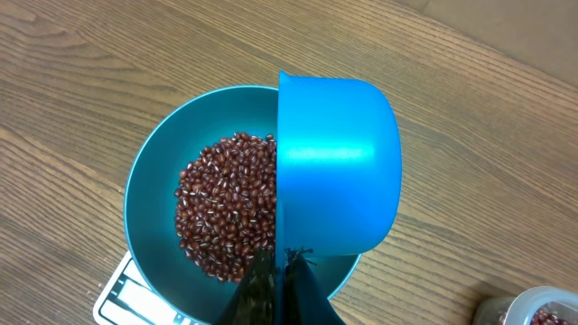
<question>Order the small blue scoop and the bowl at pixel 233,108 by distance to the camera: which is closest?</question>
<answer>The small blue scoop</answer>
<question>Quick check: width of the small blue scoop, in cm? Roughly is fine. Write numbers in words.</question>
<answer>Five centimetres</answer>
<question>please estimate depth for the scale at pixel 129,305
In cm, please. Roughly is fine. Write numbers in words.</question>
<answer>Twenty-five centimetres</answer>
